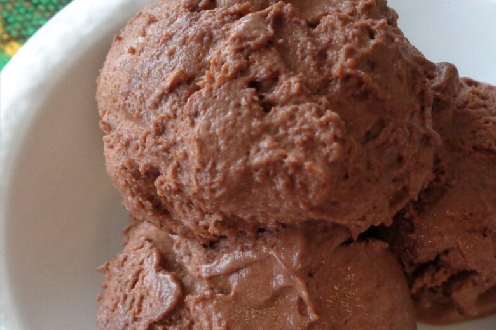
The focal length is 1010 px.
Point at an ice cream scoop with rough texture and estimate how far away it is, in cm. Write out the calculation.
Location: (269, 95)
Opposite edges: (100, 100), (446, 87)
Size in pixels = sqrt((446 - 100)^2 + (100 - 87)^2) = 346 px
True size: about 6.2 cm
Depth = focal length * true size / size in pixels = 1010 * 6.2 / 346 = 18.1 cm
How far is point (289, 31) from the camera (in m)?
0.180
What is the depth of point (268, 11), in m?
0.180
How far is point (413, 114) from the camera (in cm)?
18.5
